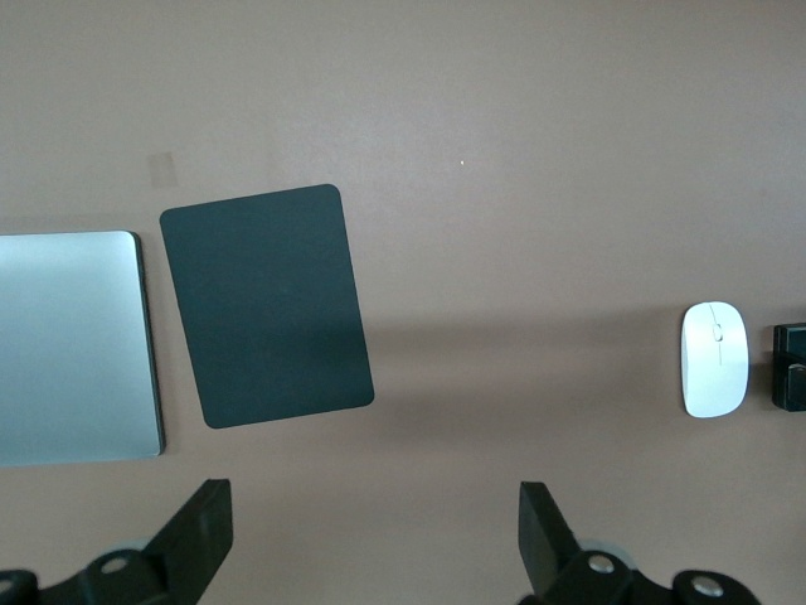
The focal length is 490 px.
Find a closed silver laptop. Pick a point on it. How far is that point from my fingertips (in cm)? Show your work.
Where the fingertips would meet: pixel (376, 492), depth ~ 16.4 cm
Closed silver laptop: pixel (71, 347), depth ~ 43.6 cm
Ahead = object depth - fingertip depth = 43.6 - 16.4 = 27.2 cm
Right of the fingertips ~ -29.2 cm
Down from the fingertips ~ -2.7 cm
Distance = sqrt(ahead**2 + right**2 + down**2) = sqrt(27.2**2 + (-29.2)**2 + (-2.7)**2) = 40.0 cm
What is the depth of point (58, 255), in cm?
42.5
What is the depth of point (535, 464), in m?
0.479
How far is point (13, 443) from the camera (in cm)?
44.7
